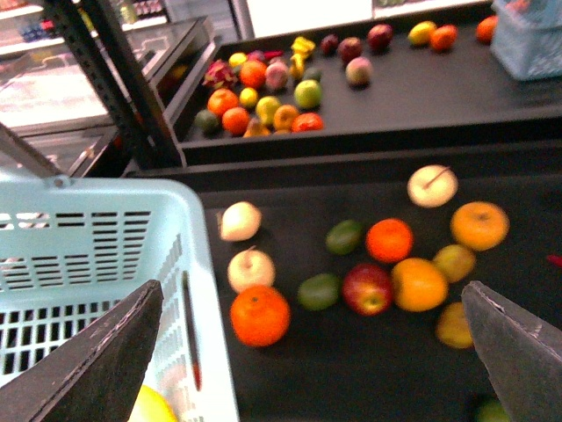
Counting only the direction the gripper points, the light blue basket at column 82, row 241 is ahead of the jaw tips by 21 centimeters.
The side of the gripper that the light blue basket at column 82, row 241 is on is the left.
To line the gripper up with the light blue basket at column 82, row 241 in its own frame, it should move 21 centimeters to the left and 13 centimeters down.
